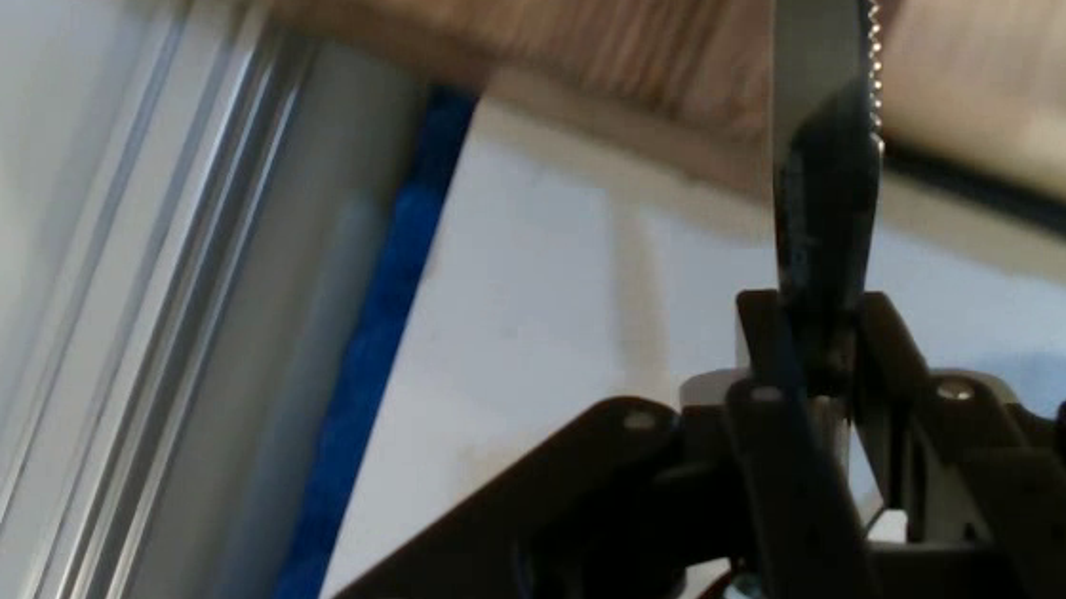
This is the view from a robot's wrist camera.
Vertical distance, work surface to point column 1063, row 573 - 37.0 cm
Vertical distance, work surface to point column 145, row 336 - 0.0 cm
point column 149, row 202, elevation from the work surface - 0.0 cm
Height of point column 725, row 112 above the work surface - 13.4 cm
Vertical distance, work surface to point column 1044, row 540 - 36.5 cm
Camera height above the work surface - 47.5 cm
